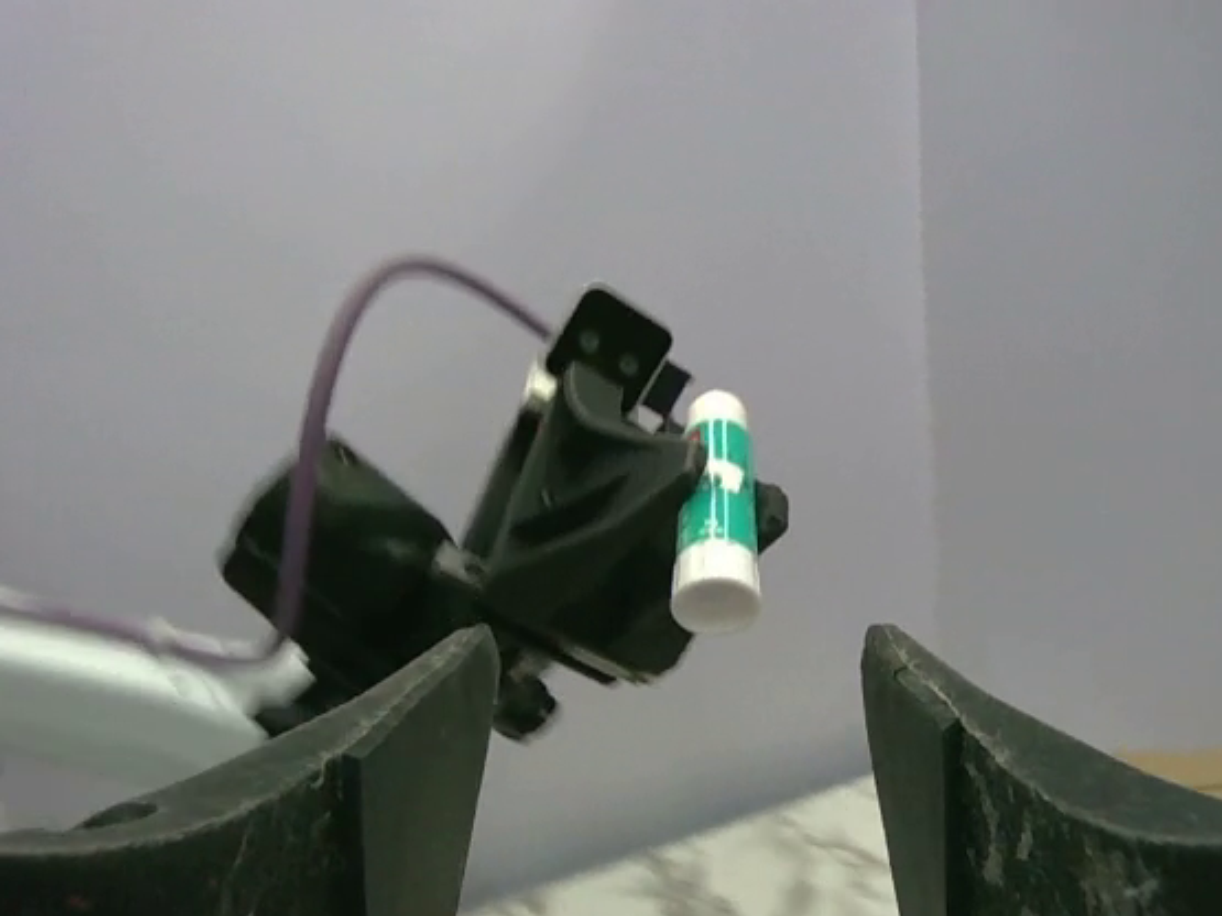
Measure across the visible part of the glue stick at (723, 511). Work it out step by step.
Real size ≈ 1.8 cm
Edge pixels: (681, 511), (754, 511)
Size in the image = 754 − 681 = 73 px
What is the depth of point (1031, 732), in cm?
9.6
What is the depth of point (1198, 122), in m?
0.593
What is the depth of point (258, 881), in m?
0.072
